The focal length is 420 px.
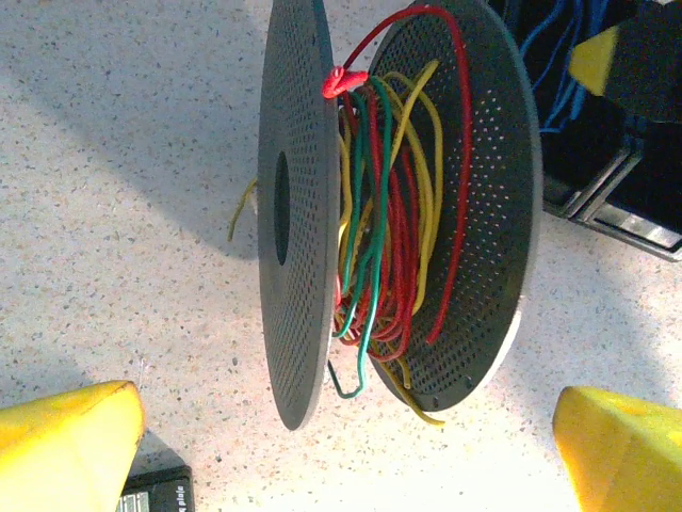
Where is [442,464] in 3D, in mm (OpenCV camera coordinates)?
(76, 157, 309)

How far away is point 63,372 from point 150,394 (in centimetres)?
5.3

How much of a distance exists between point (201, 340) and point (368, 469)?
0.148 meters

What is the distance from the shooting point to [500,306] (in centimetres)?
13.8

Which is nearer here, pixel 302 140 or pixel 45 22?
pixel 302 140

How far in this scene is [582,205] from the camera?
0.328 m

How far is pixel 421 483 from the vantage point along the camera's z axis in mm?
303

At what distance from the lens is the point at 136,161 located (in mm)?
280

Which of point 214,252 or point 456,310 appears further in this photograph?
point 214,252

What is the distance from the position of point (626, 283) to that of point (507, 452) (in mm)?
195

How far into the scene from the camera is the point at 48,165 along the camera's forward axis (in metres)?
0.265

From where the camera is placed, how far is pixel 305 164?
127mm

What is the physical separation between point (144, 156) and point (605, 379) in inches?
16.34

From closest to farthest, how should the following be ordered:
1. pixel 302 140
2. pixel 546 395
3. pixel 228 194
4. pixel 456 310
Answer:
pixel 302 140 → pixel 456 310 → pixel 228 194 → pixel 546 395

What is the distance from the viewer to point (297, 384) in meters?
0.144

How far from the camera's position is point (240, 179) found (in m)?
0.298

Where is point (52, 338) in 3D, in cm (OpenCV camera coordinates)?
(-17.7, 5.1, 25.2)

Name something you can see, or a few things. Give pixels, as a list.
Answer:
- cables (389, 213)
